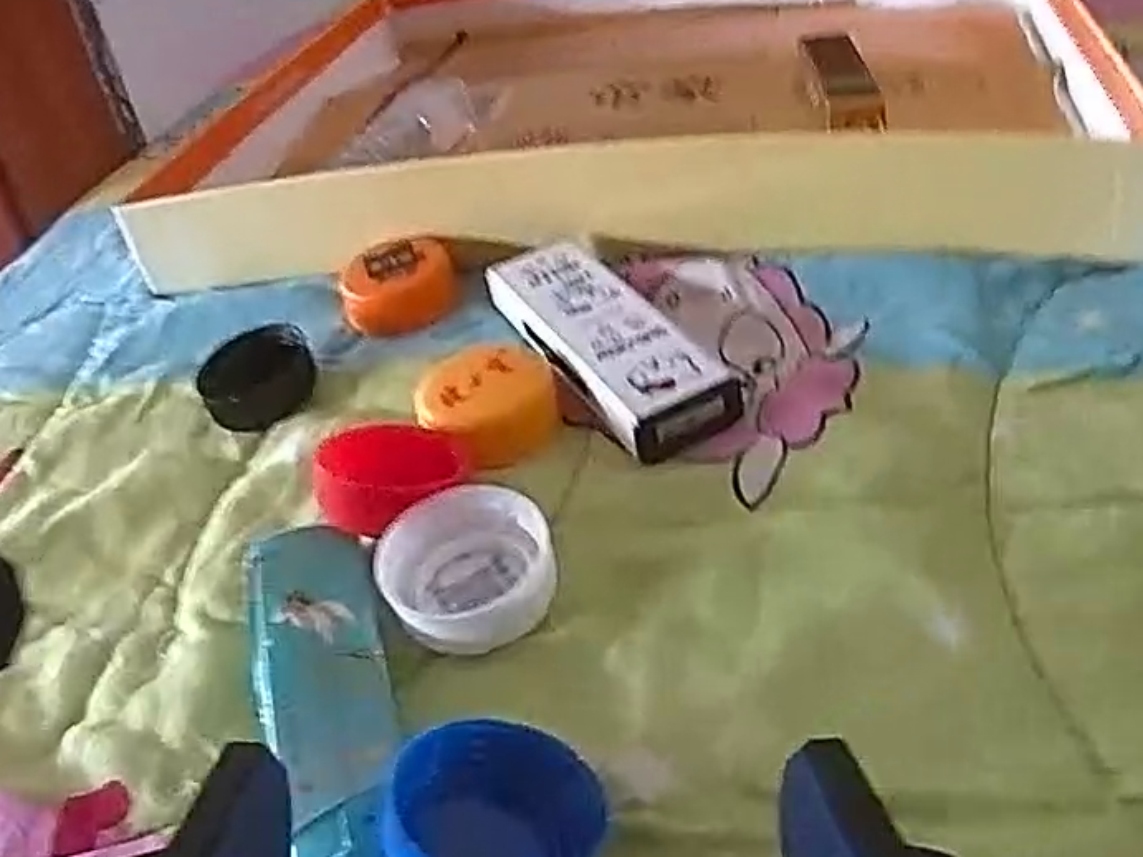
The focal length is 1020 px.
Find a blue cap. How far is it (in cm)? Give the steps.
Pixel: (498, 826)
Endpoints: (381, 800), (600, 850)
Size in the image = √((600 − 381)² + (850 − 800)²) = 225 px
Actual size ≈ 3.0 cm
Depth = focal length × actual size ÷ size in the image = 1020 × 3.0 ÷ 225 = 13.6 cm
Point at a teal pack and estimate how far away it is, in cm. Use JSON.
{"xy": [321, 715], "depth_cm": 15.7}
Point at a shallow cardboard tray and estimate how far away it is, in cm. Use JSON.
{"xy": [636, 210], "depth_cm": 25.0}
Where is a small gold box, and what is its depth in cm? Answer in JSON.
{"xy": [842, 81], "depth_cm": 28.0}
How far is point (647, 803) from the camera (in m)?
0.145
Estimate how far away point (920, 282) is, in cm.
22.6
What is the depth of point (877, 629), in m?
0.159
